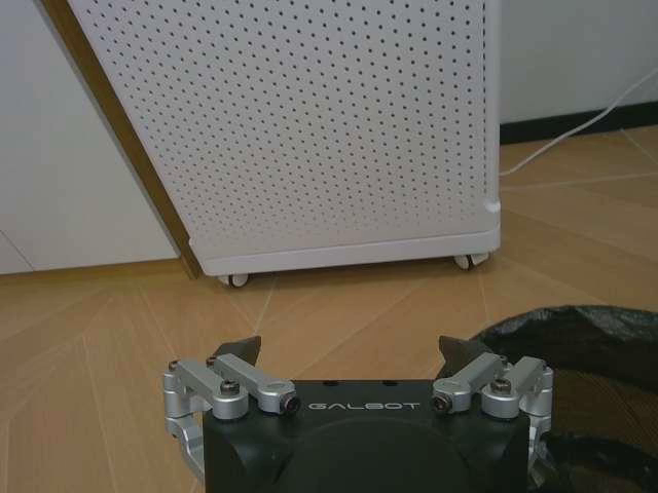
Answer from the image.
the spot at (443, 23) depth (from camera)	0.47 meters
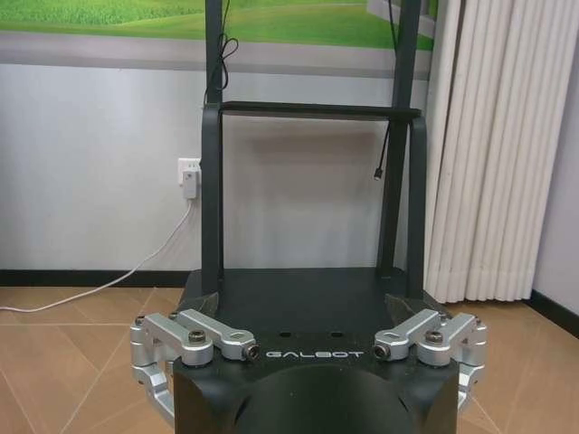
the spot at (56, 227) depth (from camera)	1.11 meters
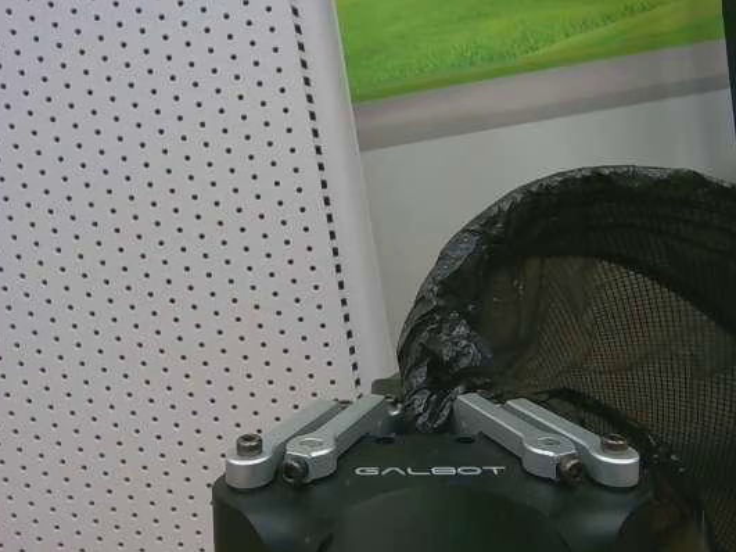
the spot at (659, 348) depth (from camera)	0.26 meters
